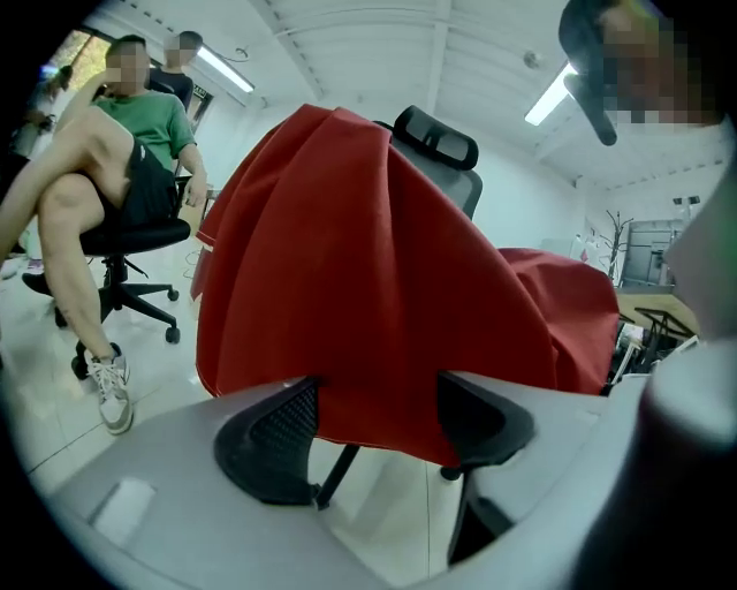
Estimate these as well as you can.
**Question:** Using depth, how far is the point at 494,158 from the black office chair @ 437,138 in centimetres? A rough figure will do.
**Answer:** ~194 cm.

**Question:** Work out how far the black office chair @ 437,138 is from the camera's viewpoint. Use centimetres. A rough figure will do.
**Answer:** ~49 cm.

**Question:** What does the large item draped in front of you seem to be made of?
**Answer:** Some kind of fabric

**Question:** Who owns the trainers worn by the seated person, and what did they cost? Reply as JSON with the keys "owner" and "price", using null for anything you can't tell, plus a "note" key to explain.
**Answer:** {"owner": null, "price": null, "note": "I can't tell who owns the trainers or what they cost from a photo."}

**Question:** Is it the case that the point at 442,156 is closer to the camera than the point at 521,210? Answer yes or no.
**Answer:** Yes.

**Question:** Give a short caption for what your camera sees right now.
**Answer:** Red cloth over a chair in a bright office

